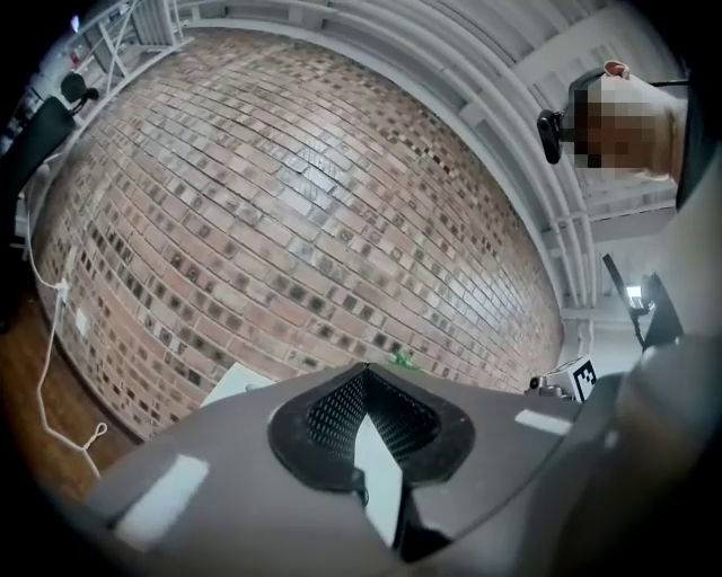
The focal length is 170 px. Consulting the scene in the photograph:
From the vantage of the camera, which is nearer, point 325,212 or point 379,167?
point 325,212

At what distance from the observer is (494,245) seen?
874mm

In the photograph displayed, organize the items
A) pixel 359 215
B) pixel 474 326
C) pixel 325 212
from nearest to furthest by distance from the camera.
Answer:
pixel 325 212 < pixel 359 215 < pixel 474 326

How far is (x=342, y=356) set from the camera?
547 mm

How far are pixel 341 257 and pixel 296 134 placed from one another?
51.7cm

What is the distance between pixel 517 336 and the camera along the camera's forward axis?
983mm

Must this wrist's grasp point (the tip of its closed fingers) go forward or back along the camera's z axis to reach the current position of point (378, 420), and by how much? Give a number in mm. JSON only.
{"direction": "back", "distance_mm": 19}

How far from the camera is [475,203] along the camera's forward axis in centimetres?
82.5

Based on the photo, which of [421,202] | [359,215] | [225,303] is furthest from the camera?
[421,202]

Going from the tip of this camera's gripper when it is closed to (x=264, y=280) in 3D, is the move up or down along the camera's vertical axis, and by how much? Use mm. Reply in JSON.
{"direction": "up", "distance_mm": 64}

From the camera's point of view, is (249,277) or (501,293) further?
(501,293)

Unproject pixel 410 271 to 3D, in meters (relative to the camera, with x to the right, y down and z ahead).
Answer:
(0.179, -0.049, 0.646)

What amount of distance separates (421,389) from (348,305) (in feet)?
1.61

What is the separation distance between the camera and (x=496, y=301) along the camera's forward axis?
2.840ft

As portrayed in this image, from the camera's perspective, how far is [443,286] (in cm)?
70.6

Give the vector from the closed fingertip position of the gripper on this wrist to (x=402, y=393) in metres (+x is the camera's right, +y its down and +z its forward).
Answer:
(0.011, 0.001, -0.035)

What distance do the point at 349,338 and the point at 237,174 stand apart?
0.68 metres

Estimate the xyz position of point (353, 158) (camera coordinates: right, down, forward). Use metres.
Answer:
(-0.039, -0.489, 0.577)

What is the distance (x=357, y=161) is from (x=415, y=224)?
0.34m

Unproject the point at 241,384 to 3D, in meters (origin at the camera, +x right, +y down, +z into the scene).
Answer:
(-0.321, 0.268, 0.356)

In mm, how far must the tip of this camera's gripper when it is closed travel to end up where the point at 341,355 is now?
482

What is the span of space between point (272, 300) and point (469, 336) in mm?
894

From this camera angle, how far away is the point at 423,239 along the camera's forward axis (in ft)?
2.21

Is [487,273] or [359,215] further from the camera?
[487,273]

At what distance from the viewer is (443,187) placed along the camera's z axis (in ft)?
2.42

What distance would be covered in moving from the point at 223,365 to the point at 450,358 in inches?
35.66

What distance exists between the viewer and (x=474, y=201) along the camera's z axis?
822mm
